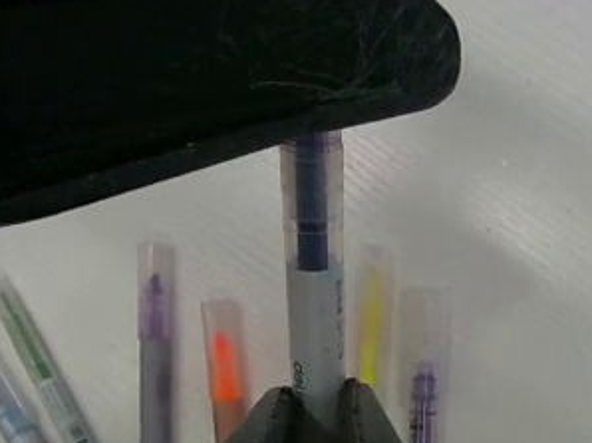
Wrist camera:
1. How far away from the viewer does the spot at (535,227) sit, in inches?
The camera is 10.9 in from the spot at (535,227).
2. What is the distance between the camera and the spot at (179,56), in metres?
The depth is 0.103 m.
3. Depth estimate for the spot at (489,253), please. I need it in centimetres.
Estimated at 28.0 cm.
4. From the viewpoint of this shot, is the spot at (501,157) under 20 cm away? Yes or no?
no
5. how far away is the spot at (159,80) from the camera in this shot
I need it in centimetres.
About 10.3 cm.
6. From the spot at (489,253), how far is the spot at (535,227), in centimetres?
Somewhere around 1.8 cm.
